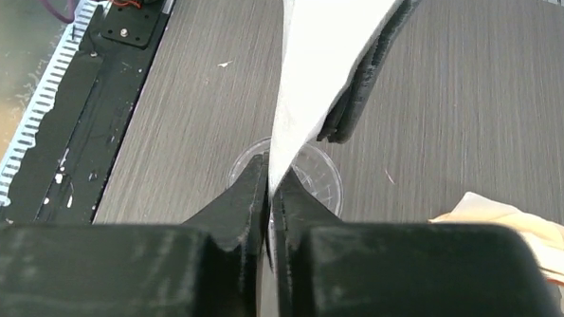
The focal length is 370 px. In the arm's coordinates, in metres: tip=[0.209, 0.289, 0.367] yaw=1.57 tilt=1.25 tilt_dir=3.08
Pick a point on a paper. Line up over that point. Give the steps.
Paper: pixel (553, 241)
Where the gripper would land: (268, 166)
Error right in the picture ≈ 0.376 m
Error up in the picture ≈ -0.011 m
Picture right, in the arm's axes = (cos(yaw), sin(yaw)) = (cos(1.57), sin(1.57)) = (0.001, 1.000)
Picture up, in the arm's axes = (-sin(yaw), cos(yaw)) = (-1.000, 0.001)
Move = error right · picture right + error up · picture up = 0.376 · (0.001, 1.000) + (-0.011) · (-1.000, 0.001) = (0.011, 0.376) m
Target = tip + move = (0.209, 0.289) + (0.011, 0.376) = (0.220, 0.665) m
Distance to move = √(0.011² + 0.376²) = 0.376 m
Lined up to begin with (within 0.02 m)? 0.376 ≥ 0.02, so no
